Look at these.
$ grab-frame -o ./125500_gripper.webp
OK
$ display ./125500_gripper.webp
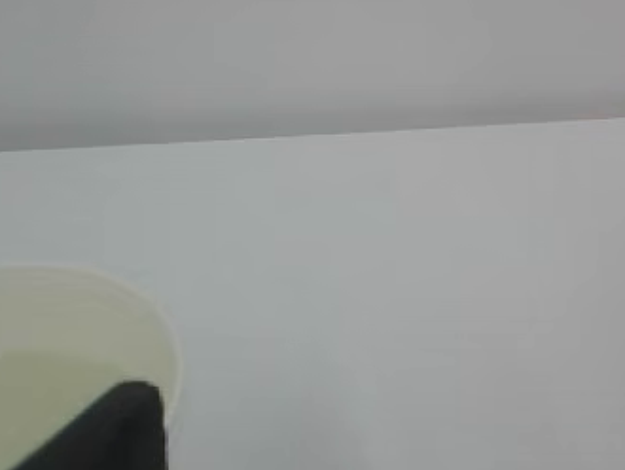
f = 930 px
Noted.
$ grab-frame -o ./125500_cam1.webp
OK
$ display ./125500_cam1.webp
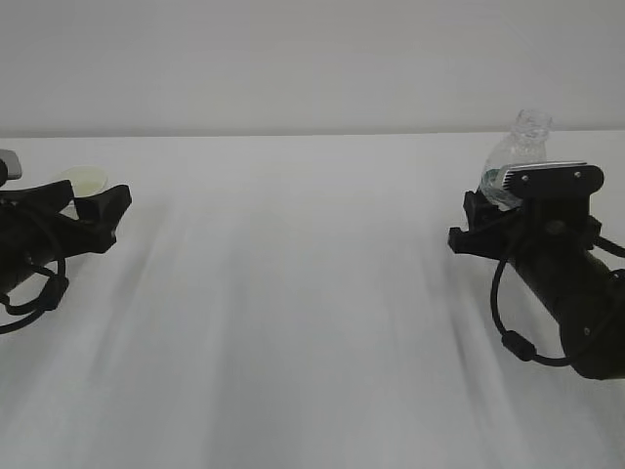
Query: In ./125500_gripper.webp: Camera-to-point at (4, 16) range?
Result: 39.1 cm
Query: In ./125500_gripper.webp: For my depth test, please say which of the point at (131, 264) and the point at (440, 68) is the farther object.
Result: the point at (440, 68)
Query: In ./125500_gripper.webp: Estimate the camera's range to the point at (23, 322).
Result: 21.1 cm
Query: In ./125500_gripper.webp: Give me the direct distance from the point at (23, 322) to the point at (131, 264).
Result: 13.7 cm
